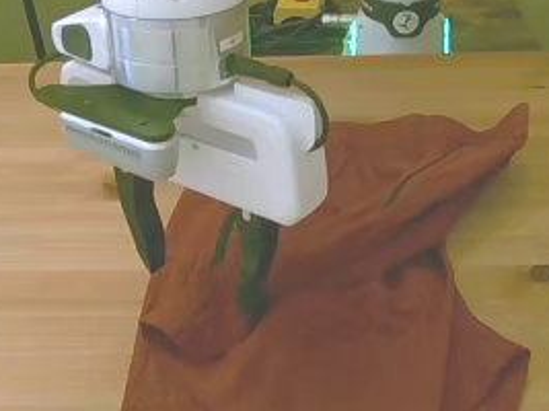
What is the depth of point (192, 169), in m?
0.515
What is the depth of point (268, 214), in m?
0.488
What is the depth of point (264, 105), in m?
0.466
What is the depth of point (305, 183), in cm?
48.0
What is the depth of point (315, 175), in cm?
48.7
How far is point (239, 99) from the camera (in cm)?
47.3
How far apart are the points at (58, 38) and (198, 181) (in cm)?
13.0
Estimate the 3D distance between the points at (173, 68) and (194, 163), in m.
0.074
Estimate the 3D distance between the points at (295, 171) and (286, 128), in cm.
2.7
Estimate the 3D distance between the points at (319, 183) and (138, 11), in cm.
14.9
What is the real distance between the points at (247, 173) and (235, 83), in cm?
5.5
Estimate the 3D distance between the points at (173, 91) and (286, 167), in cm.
7.9
